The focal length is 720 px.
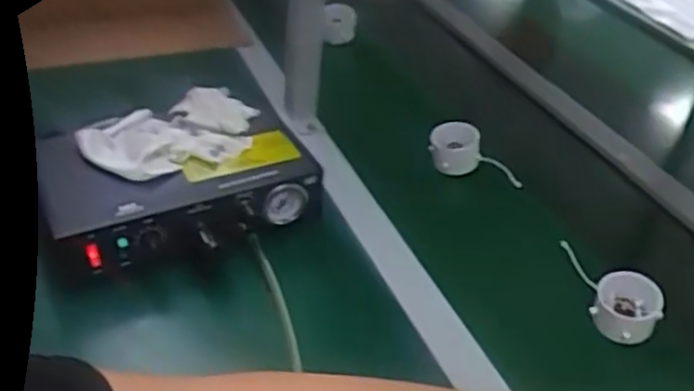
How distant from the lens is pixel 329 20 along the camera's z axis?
3.497 feet

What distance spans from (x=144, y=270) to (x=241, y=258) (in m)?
0.08

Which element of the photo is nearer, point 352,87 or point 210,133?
point 210,133

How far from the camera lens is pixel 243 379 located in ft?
1.52

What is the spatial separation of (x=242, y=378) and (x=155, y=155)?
283 mm

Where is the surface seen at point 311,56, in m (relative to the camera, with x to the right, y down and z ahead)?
(-0.055, -0.214, 1.114)

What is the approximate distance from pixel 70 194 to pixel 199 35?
50.5 cm

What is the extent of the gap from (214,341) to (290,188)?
0.503ft

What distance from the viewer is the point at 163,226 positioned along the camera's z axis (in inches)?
24.33

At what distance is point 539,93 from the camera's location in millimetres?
957

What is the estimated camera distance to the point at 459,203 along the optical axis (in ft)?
2.79

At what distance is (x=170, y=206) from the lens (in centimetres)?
62.2

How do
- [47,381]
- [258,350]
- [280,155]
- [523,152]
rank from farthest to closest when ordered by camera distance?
1. [523,152]
2. [280,155]
3. [258,350]
4. [47,381]

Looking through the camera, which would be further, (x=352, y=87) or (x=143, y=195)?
(x=352, y=87)

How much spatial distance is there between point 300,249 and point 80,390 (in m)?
0.32

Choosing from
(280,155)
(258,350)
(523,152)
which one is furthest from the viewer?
(523,152)

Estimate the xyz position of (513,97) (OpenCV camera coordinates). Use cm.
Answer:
(24.4, -14.4, 106.4)

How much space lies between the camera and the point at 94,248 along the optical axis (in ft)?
1.94

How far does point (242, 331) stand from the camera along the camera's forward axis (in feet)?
2.03

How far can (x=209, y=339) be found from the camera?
0.62 m

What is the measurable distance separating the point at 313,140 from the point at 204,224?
23.3 centimetres

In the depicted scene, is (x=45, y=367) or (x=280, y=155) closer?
(x=45, y=367)

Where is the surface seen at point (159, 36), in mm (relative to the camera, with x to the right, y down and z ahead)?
(-280, -237, 1081)
